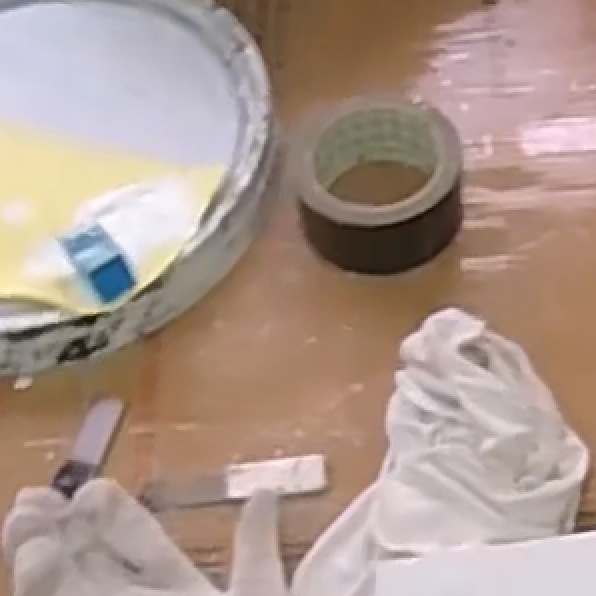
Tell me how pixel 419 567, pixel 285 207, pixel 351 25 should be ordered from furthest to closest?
1. pixel 351 25
2. pixel 285 207
3. pixel 419 567

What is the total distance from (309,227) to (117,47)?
18.0cm

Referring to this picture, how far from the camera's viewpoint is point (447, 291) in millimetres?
709

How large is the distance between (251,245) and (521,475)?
0.751 ft

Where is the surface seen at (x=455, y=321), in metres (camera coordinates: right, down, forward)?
(0.078, 0.011, 0.612)

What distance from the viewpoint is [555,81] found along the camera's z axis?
77.3cm

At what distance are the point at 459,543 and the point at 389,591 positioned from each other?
41 mm

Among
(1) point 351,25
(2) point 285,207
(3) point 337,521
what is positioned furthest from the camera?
(1) point 351,25

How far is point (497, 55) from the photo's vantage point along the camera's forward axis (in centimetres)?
79.4

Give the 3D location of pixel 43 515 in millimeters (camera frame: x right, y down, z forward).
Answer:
(-124, 106, 618)

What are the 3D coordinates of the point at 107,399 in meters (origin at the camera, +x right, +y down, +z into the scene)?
(-0.104, 0.055, 0.688)

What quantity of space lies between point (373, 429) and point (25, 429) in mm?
192

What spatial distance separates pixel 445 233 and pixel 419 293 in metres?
0.038

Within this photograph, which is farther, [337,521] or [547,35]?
[547,35]

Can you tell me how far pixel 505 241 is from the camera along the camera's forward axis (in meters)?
0.719

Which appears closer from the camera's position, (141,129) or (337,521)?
(337,521)

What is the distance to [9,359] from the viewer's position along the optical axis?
2.245 feet

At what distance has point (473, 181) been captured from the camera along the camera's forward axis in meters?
0.732

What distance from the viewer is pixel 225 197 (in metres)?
0.714

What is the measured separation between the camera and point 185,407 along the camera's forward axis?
0.683 metres

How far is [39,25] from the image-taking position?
801mm

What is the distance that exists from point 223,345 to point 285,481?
0.096m

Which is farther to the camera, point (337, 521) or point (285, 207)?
point (285, 207)
